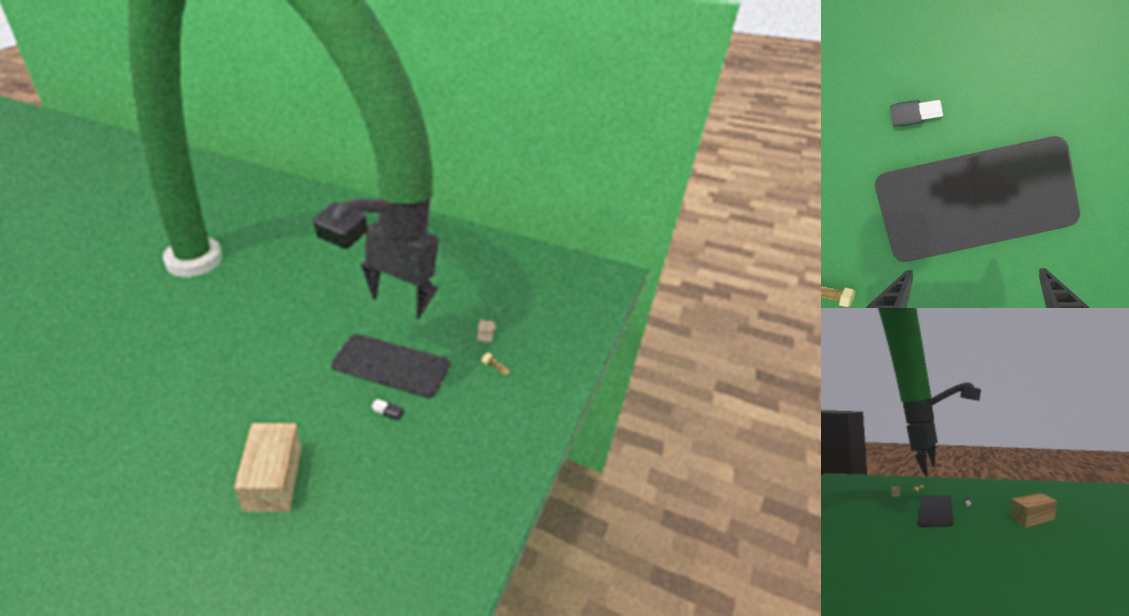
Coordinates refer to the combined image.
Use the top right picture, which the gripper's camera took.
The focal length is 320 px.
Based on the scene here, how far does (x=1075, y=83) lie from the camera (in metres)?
0.239

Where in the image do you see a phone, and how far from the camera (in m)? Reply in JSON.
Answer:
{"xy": [978, 198], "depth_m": 0.242}

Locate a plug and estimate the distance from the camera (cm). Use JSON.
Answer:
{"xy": [914, 112], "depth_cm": 22.9}

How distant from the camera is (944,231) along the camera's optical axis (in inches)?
9.66

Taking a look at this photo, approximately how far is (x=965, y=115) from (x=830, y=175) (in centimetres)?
11.3

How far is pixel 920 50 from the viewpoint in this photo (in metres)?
0.236

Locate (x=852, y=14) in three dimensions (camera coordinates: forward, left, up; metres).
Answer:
(0.233, 0.088, 0.101)

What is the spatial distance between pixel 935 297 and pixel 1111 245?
0.491 ft

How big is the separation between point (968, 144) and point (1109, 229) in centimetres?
13.4

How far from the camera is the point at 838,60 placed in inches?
9.32

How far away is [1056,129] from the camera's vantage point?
24.4 centimetres

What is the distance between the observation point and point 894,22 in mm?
233

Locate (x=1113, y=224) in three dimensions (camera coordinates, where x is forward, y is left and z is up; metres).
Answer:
(0.254, -0.112, -0.057)

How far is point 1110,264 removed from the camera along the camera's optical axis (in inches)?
10.17

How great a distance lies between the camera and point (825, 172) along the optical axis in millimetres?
248

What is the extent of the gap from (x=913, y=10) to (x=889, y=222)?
0.158 metres

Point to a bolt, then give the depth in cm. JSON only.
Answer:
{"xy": [830, 293], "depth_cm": 25.1}
